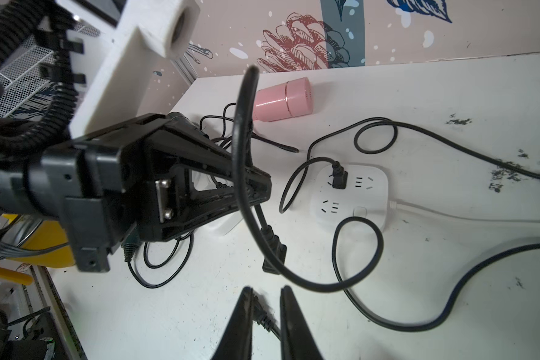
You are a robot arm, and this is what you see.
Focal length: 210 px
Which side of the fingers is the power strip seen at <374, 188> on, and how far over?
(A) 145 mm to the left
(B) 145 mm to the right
(B)
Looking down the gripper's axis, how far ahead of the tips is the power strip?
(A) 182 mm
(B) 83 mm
(A)
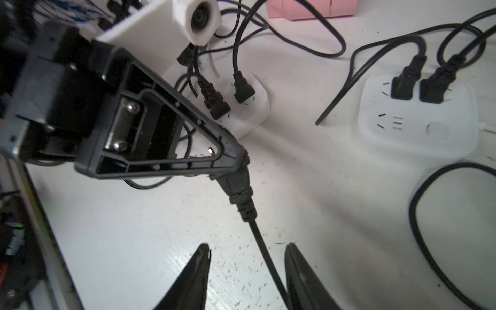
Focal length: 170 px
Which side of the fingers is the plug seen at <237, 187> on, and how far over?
6 mm to the left
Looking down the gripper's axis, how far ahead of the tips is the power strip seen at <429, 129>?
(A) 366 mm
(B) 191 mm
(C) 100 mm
(C)
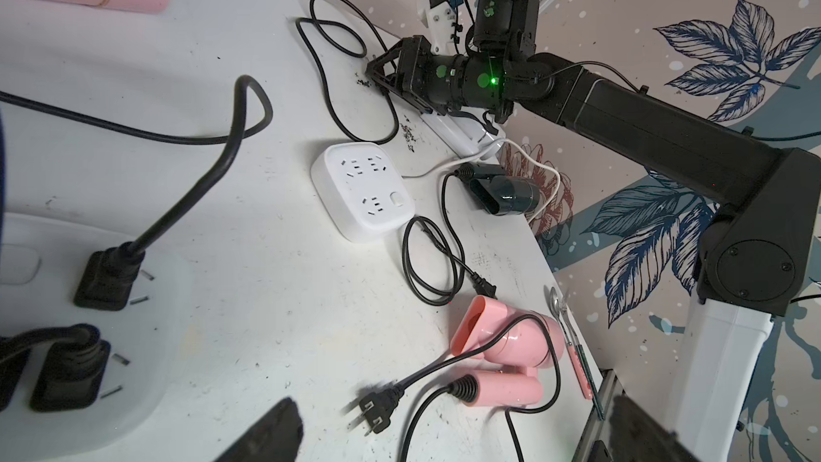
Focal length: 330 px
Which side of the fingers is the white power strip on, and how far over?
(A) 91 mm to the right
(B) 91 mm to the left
(B)
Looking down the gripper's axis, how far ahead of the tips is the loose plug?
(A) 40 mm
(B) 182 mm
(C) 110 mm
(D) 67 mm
(C)
